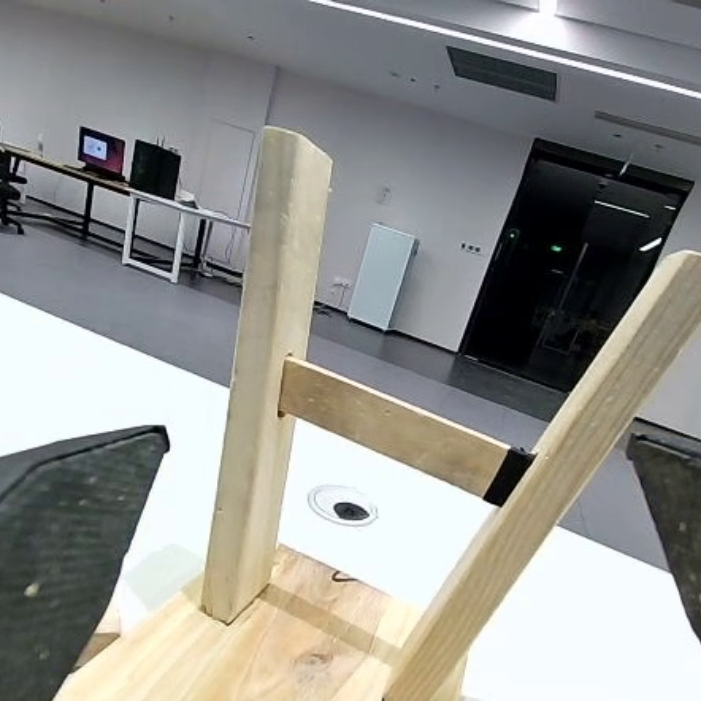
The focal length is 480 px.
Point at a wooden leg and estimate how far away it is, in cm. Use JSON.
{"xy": [294, 186], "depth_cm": 19.6}
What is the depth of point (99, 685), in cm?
18.3
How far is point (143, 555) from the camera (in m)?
0.264
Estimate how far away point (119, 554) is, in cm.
8.0
